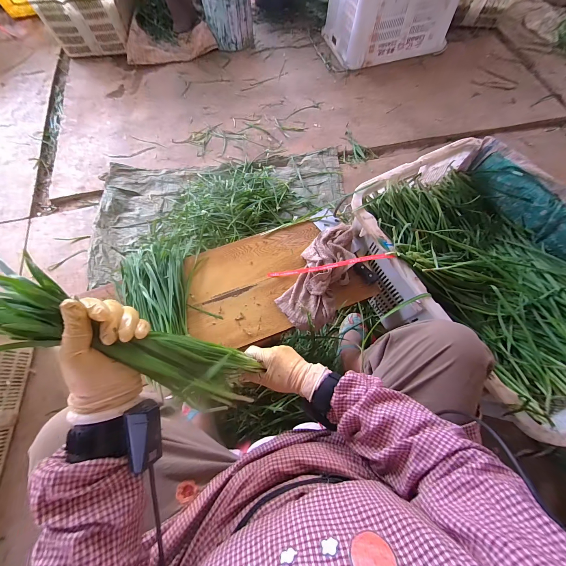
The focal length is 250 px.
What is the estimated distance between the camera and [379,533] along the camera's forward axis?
0.229 metres

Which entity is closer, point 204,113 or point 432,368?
point 432,368

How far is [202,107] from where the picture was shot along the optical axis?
1.330 metres

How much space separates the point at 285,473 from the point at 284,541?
0.356 ft

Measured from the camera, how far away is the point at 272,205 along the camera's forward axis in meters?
1.050

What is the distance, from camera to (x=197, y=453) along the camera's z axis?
17.24 inches

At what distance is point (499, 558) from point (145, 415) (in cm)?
34.0

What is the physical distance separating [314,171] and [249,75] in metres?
0.815

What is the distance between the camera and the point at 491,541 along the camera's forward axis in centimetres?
20.6

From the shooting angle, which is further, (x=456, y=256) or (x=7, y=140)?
(x=7, y=140)

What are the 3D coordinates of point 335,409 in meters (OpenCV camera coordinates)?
(0.082, 0.198, 0.388)

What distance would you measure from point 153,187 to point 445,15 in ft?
6.297

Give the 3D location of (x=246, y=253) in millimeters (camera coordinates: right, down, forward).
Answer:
(-106, -85, 727)

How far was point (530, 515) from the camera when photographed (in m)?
0.228

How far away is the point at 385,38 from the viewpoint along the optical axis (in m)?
1.422

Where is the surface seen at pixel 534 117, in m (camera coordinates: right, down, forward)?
(1.401, -0.918, 1.379)

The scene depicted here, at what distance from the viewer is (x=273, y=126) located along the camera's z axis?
1293 mm

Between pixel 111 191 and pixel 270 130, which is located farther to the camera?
pixel 270 130

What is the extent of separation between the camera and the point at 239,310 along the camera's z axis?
0.673m

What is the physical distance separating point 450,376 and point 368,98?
1.604 metres

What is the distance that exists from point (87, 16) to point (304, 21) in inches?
50.83

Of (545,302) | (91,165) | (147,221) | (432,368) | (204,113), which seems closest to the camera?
(432,368)

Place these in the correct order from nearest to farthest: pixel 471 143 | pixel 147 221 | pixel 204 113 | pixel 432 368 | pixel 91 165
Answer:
pixel 432 368
pixel 471 143
pixel 147 221
pixel 91 165
pixel 204 113
